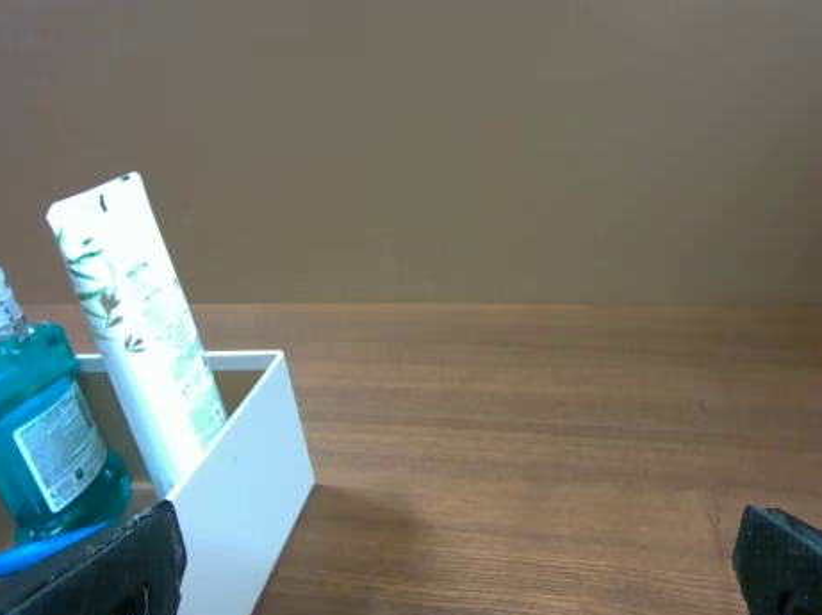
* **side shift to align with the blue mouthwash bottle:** Left by 23.9 cm
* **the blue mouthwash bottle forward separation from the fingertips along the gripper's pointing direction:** 17.5 cm
